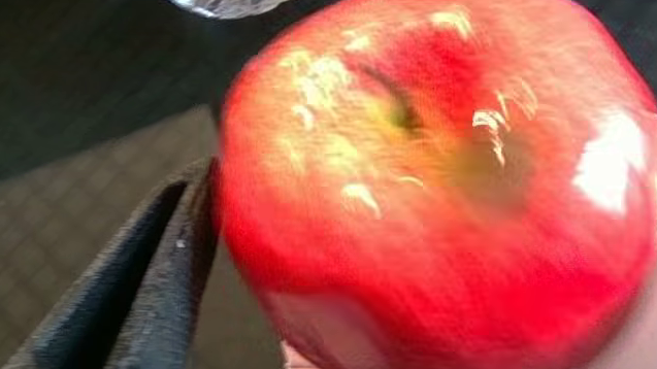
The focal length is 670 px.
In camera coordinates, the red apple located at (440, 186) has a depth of 3.9 inches.
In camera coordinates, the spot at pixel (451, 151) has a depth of 3.9 inches.
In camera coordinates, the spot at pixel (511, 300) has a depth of 3.7 inches.
